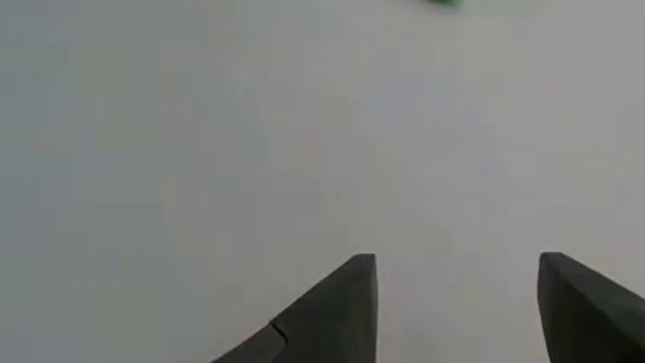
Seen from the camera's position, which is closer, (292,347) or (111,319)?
(292,347)

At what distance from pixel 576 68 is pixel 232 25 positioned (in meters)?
0.137

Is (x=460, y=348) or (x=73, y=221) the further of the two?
(x=73, y=221)

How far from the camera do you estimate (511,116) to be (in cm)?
20.1

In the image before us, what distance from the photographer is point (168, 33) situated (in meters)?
0.227

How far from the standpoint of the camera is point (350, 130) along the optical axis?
0.209 meters

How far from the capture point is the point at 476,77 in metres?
0.206

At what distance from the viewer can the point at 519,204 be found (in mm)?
194

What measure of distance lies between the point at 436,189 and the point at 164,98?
0.363 feet

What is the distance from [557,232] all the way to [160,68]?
0.543 feet

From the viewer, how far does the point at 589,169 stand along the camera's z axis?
193 mm

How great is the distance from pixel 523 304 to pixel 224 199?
4.59 inches

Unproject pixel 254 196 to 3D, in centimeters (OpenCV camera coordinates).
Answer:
(-2.4, 0.6, 20.9)

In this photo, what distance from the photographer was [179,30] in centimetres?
22.6

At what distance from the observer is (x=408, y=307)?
0.193 metres

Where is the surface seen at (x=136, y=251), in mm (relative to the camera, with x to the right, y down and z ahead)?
(-67, 26, 211)

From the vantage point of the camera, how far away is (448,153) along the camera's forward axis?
0.202 metres

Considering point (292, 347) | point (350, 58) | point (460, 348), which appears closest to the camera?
point (292, 347)

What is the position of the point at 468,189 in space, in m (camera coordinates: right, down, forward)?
(0.055, 0.003, 0.198)

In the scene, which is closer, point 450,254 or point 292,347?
point 292,347

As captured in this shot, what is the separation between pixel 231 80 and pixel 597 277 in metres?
0.166

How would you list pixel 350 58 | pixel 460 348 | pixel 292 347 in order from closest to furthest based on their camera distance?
pixel 292 347 < pixel 460 348 < pixel 350 58

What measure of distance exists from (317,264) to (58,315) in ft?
0.309
